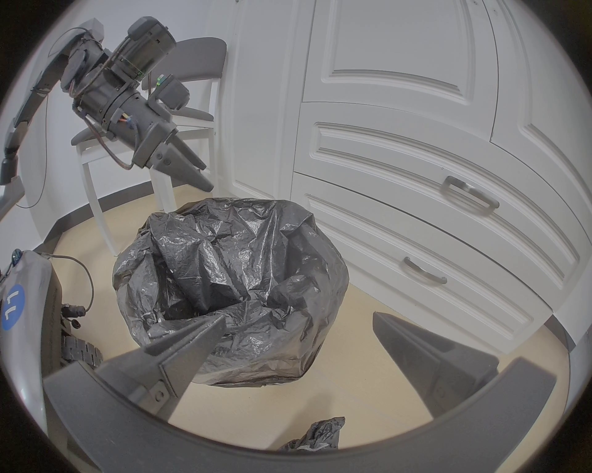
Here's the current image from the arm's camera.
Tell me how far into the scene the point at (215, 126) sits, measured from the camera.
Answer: Looks like 53.2 cm.
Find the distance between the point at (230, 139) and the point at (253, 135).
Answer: It's about 16.6 cm.
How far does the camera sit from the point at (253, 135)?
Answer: The point at (253, 135) sits about 47.0 cm away.
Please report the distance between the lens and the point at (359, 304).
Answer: Close to 39.7 cm.
